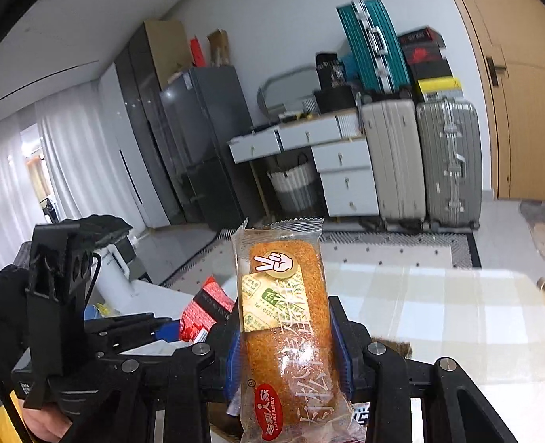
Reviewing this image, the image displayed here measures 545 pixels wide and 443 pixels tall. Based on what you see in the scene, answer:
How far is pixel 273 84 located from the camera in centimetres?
177.3

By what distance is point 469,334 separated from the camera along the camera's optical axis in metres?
0.233

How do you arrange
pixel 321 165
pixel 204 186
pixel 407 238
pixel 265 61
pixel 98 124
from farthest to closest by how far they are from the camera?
1. pixel 98 124
2. pixel 204 186
3. pixel 265 61
4. pixel 321 165
5. pixel 407 238

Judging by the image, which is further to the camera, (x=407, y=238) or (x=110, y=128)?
(x=110, y=128)

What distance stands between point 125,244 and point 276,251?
186.5 centimetres

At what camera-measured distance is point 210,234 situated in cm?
233.4

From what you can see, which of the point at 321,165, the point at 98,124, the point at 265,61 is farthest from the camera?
the point at 98,124

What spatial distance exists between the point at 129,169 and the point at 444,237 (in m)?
3.420

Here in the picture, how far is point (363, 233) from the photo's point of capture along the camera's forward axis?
1.458 metres

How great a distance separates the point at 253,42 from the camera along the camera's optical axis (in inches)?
65.74

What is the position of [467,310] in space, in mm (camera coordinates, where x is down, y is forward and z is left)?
(132, 270, -305)

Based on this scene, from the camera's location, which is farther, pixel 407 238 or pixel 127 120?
pixel 127 120

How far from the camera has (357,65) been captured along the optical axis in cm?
112.0

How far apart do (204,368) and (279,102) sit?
2037 millimetres

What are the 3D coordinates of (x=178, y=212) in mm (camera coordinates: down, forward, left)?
(-114, 2688, 1100)

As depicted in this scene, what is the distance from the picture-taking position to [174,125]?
6.337 ft

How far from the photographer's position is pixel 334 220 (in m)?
1.750

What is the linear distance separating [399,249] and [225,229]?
1.520 meters

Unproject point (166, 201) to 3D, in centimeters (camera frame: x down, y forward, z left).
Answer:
(-25.4, 272.0, 127.5)

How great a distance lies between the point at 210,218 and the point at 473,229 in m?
2.153

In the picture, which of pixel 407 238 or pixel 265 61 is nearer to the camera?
pixel 407 238

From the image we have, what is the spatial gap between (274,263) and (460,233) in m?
1.467

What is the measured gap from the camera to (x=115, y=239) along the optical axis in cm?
147.9
